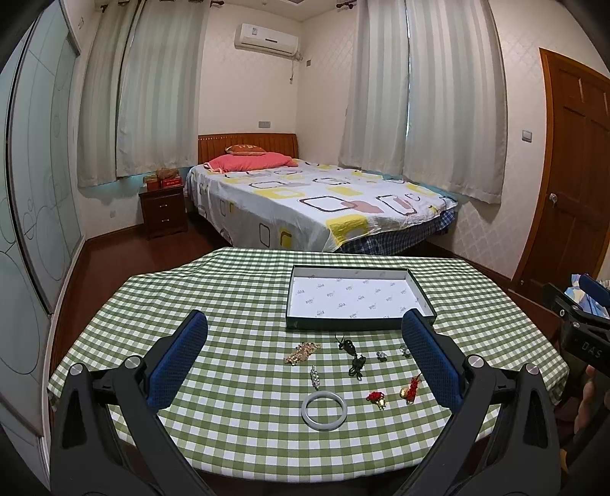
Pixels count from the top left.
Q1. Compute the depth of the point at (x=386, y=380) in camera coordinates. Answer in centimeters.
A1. About 34.1 centimeters

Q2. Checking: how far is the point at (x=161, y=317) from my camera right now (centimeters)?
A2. About 44.5 centimeters

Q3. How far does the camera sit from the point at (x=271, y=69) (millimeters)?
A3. About 2403 millimeters

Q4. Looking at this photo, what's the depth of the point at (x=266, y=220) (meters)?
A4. About 1.105 meters

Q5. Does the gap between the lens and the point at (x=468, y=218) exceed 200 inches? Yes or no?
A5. No

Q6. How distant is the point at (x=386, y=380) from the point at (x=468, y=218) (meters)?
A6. About 1.802 meters

